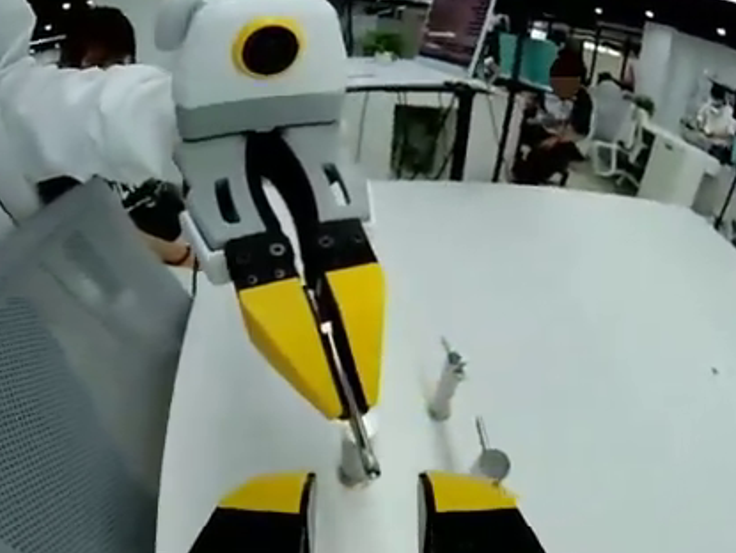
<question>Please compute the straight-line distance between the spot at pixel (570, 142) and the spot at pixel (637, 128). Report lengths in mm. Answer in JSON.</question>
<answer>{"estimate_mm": 1398}</answer>
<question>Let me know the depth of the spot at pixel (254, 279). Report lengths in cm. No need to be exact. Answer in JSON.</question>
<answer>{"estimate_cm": 12}</answer>
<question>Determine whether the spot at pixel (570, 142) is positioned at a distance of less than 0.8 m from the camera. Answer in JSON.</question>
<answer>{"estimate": false}</answer>
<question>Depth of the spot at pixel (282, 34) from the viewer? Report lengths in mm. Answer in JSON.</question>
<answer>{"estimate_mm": 118}</answer>
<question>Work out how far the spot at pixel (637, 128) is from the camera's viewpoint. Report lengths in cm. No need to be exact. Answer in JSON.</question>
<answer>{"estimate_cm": 260}</answer>
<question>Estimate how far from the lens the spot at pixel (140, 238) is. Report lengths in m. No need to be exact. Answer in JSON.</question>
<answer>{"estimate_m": 0.32}</answer>
